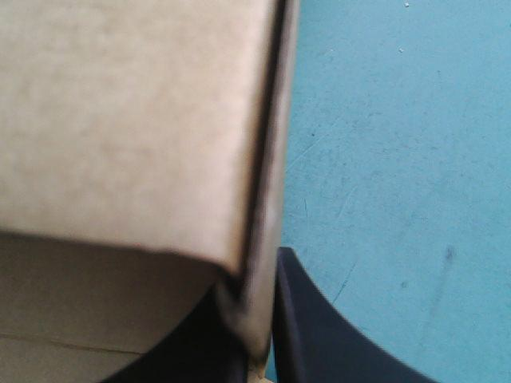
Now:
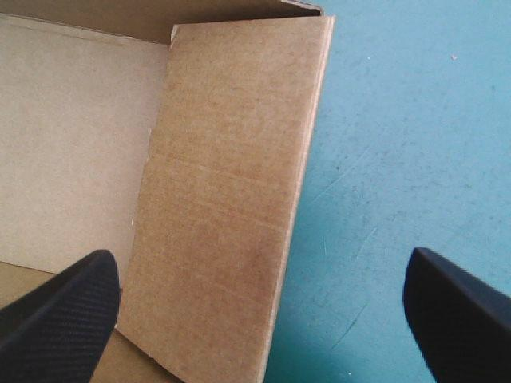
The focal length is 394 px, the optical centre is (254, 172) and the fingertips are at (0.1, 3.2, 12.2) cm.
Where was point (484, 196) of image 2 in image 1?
[451, 156]
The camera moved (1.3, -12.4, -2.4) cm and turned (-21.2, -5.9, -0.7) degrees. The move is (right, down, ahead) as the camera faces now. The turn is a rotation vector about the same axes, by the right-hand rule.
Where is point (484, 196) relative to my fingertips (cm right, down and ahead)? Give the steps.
Same point in image 1: (451, 156)
Lens distortion: small
Corrected for the turn = (451, 156) rotated by (21.2, 5.9, 0.7) degrees = (528, -3)
Disparity in y = -3 − 196 = -199 px
Pixels from centre = -3 − 172 = -175 px
Depth = (focal length × move down − pixels from centre × move ahead) ÷ disparity = (394 × (-12.4) − (-175) × (-2.4)) ÷ (-199) = (-4885.6 − 420) ÷ (-199) = -5305.6 ÷ (-199) = 26.7 cm
Right of the camera ≈ 15.4 cm
Down from the camera ≈ 1.6 cm
Offset = (right, down, depth) − fingertips = (15.4, 1.6, 26.7) − (0.1, 3.2, 12.2) = (15.3, -1.6, 14.5) cm
Is that point where the fingertips would close? no
